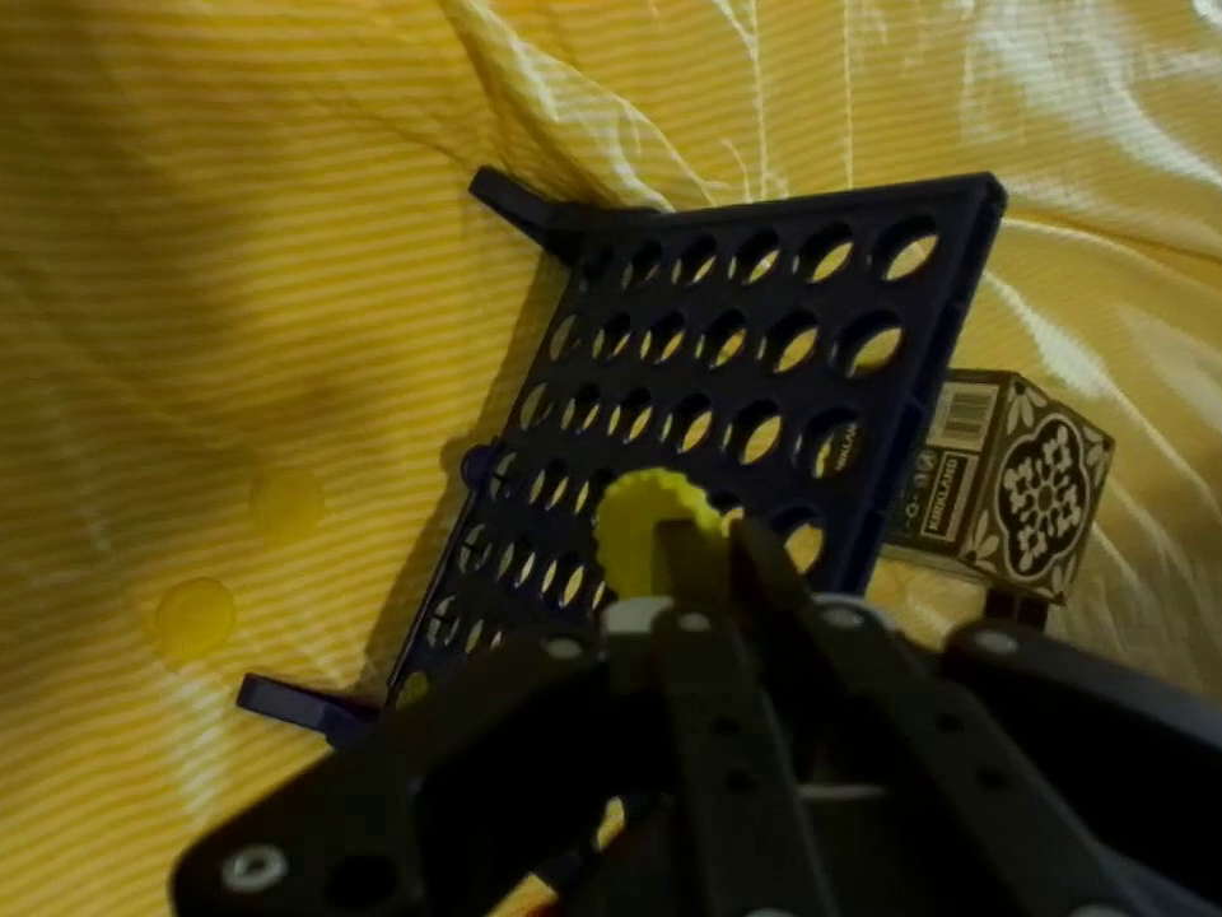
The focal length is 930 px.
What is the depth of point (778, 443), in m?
0.306
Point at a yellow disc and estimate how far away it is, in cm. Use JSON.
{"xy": [195, 619], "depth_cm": 39.8}
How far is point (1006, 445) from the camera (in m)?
0.539
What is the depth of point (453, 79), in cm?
40.7
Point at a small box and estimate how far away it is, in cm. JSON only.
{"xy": [1010, 466], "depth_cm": 54.4}
